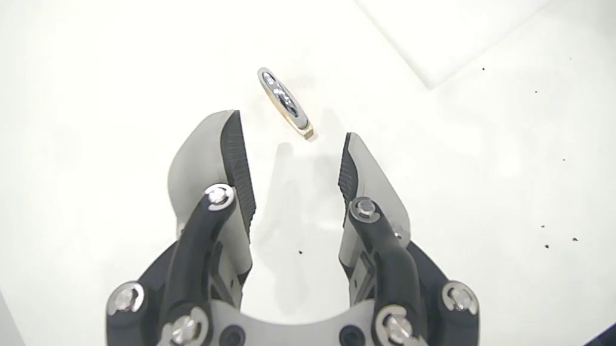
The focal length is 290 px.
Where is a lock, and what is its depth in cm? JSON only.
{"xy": [285, 104], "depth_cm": 17.5}
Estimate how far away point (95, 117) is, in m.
0.208
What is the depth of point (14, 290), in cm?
20.9
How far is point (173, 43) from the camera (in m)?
0.206
